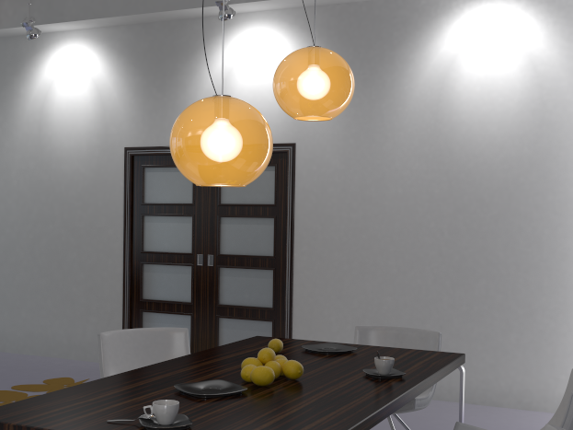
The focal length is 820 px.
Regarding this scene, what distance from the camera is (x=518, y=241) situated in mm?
6187

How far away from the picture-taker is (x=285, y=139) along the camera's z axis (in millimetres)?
7002

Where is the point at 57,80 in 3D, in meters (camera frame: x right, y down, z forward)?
(-2.25, -1.31, 8.03)

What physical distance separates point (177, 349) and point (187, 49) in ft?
12.2

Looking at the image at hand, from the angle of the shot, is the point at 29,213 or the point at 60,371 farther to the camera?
the point at 29,213

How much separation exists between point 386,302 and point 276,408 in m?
3.99

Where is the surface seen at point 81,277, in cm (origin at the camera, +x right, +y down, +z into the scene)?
(-199, 61, 789)

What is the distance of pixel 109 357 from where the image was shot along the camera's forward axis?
425 cm

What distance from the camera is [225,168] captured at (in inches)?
106

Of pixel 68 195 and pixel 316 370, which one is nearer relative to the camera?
pixel 316 370

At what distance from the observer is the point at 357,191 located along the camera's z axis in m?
6.73

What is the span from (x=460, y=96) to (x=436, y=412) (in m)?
2.43

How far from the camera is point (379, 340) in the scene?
470 cm

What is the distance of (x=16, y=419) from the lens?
2.49 m

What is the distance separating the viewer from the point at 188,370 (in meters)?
3.35

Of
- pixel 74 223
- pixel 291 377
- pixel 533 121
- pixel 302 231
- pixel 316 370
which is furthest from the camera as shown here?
pixel 74 223

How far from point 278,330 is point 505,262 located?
2.02m

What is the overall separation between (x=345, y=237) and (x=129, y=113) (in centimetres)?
244

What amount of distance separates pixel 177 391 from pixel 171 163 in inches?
187

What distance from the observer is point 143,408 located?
2.67m

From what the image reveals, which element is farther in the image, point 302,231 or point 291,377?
point 302,231

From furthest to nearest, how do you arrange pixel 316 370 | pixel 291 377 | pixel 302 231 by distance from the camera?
pixel 302 231, pixel 316 370, pixel 291 377

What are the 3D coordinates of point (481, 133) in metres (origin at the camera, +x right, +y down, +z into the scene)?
(1.50, -0.63, 6.31)
